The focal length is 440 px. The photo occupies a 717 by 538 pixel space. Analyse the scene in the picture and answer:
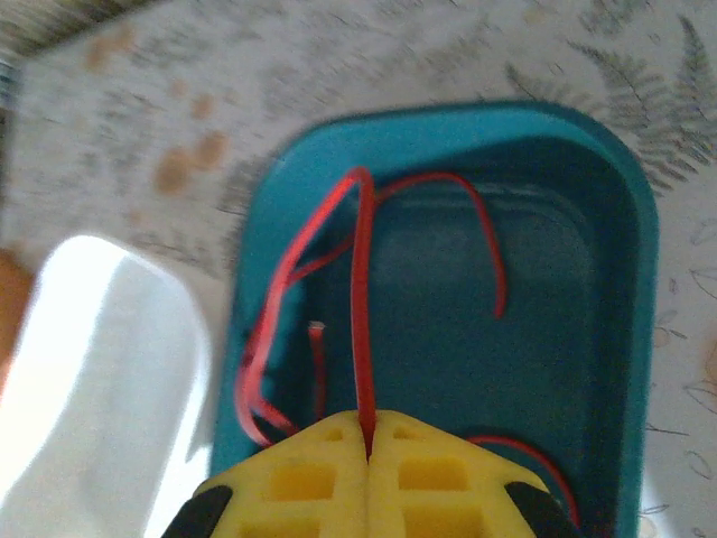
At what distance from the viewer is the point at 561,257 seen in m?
0.19

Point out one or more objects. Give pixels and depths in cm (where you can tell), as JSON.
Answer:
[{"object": "red cable", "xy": [361, 304]}, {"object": "teal tub", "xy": [627, 224], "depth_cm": 13.7}]

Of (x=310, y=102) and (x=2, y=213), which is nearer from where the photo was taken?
(x=310, y=102)

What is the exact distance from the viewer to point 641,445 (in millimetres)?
122

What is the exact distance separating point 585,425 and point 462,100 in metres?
0.17

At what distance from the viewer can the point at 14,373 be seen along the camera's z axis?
0.932 feet

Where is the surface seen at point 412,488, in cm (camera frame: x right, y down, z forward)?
(0.8, 3.6, 7.1)

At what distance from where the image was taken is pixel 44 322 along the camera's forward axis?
11.36 inches

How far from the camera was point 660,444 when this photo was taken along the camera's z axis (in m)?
0.17

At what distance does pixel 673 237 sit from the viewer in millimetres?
179

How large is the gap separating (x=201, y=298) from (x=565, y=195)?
179mm

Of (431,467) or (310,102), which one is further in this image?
(310,102)

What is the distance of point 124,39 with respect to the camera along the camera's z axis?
0.39 metres

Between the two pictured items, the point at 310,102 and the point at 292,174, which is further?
the point at 310,102

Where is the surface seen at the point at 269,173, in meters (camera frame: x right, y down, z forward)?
(-0.042, -0.044, 0.200)

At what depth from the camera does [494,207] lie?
0.689ft

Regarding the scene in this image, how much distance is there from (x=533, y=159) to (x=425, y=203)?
6.3 centimetres

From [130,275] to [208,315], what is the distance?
14.2cm
